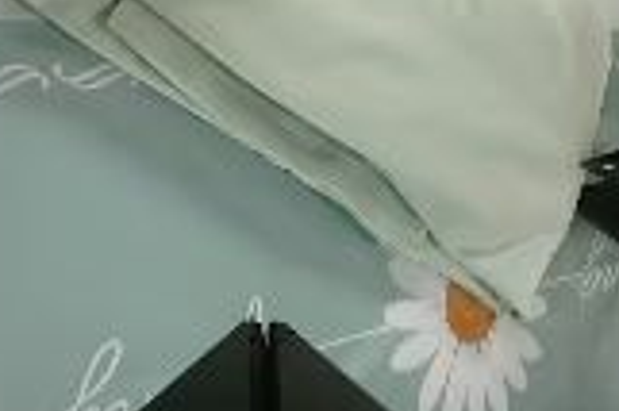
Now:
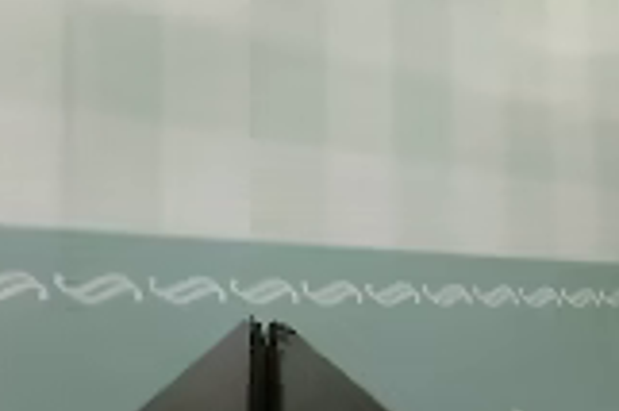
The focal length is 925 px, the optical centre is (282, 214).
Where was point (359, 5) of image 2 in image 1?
out of view
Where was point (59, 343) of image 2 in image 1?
out of view
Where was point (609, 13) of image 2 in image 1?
out of view
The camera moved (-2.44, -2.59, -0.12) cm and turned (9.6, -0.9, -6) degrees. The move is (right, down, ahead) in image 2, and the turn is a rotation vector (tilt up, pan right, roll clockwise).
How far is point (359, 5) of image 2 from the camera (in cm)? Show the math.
Same point in image 1: out of view, so can't triangulate
Estimated depth: about 39.4 cm
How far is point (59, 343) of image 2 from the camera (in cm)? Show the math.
Same point in image 1: out of view, so can't triangulate
Estimated depth: about 29.6 cm
